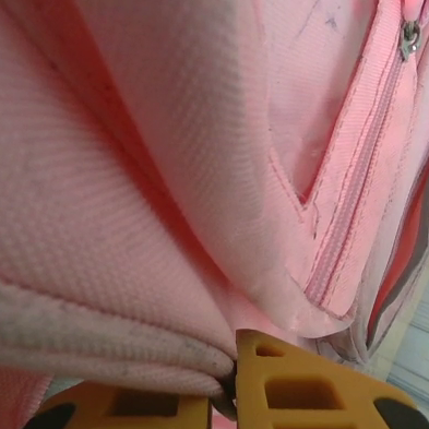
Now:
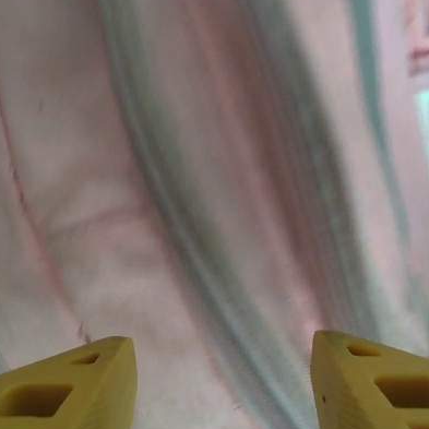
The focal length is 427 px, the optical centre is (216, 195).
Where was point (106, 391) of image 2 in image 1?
on the gripper
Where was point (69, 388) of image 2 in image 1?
on the gripper
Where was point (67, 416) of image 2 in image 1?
on the gripper
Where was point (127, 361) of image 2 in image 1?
on the gripper
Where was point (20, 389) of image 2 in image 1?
on the gripper
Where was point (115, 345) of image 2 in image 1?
on the gripper
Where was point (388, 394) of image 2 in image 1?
on the gripper
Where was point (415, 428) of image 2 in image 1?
on the gripper
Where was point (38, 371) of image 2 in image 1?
on the gripper
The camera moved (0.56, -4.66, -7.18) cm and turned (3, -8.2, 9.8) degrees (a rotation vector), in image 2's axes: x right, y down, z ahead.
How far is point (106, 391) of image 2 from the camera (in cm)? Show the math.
Same point in image 1: it moves with the camera, so can't triangulate
Depth ~ 7.0 cm
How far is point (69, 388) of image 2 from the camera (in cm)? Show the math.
Same point in image 1: it moves with the camera, so can't triangulate
Depth ~ 7.1 cm
